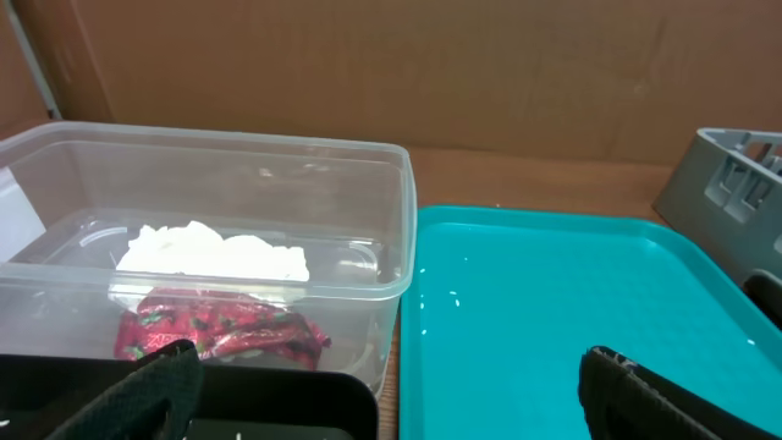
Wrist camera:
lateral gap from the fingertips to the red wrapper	left 97mm
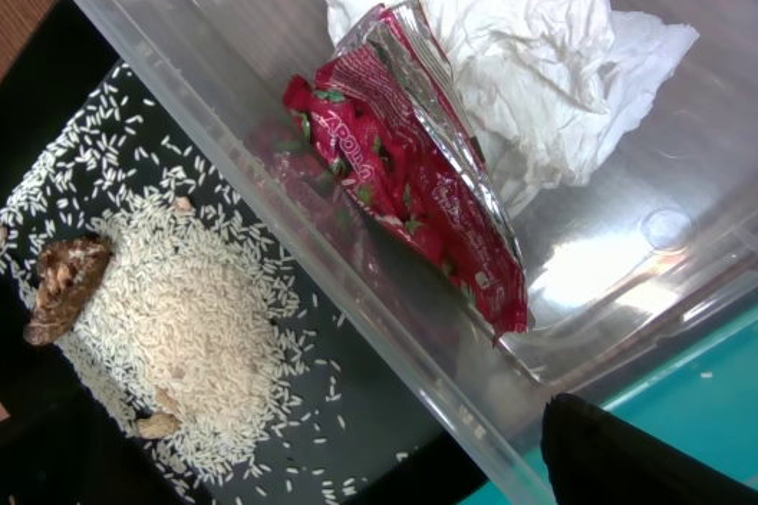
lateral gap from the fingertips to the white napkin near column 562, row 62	right 85mm
